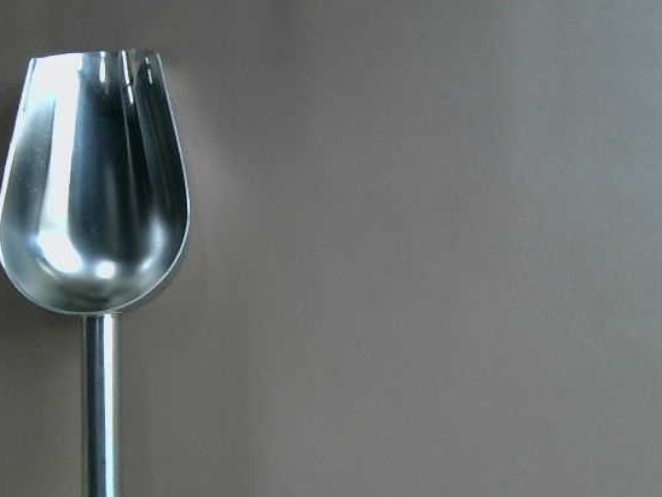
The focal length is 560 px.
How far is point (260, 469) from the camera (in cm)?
31.9
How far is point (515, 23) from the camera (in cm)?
29.9
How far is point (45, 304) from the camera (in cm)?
27.2
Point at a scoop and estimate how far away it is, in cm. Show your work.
Pixel: (93, 212)
Endpoints: (0, 259), (159, 288)
Apparent size = sqrt((159 - 0)**2 + (288 - 259)**2) = 162 px
Physical size ~ 7.7 cm
Distance = focal length * physical size / apparent size = 560 * 7.7 / 162 = 26.6 cm
